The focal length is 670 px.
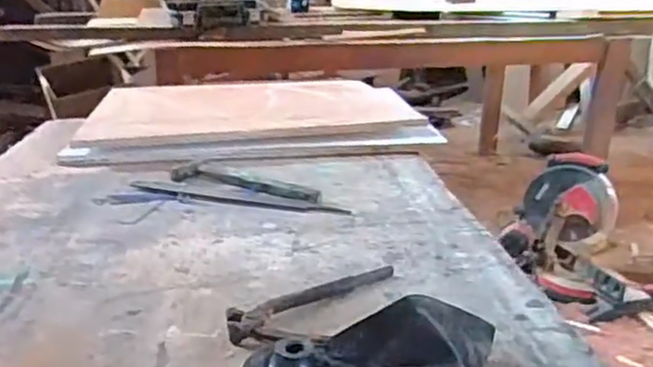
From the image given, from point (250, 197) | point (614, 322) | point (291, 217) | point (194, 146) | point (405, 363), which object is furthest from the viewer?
point (614, 322)

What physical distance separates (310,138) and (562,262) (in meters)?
1.468

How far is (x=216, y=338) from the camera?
617mm

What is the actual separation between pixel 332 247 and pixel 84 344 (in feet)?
1.084

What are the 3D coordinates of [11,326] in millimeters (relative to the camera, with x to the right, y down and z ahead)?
(-314, 142, 636)

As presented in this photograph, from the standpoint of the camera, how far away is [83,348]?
59.2cm

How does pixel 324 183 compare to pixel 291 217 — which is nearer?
pixel 291 217

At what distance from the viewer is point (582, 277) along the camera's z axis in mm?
2373

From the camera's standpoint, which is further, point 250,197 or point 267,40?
point 267,40

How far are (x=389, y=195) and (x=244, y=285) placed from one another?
1.182ft

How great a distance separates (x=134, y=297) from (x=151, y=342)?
10.6 cm

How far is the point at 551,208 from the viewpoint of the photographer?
2446 millimetres

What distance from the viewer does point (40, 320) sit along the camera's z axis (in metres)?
0.649

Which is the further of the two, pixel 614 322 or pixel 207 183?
pixel 614 322

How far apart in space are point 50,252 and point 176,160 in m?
0.453

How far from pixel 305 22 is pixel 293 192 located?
1.895m

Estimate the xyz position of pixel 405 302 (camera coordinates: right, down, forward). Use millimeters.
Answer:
(63, 96, 537)

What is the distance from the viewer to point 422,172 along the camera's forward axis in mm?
1143

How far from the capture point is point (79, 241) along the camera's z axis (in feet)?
2.784

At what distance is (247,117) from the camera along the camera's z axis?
137.3 centimetres

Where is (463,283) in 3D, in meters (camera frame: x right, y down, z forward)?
(0.149, 0.110, 0.734)

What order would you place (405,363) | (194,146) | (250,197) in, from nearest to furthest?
(405,363), (250,197), (194,146)

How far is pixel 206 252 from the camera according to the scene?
810 mm
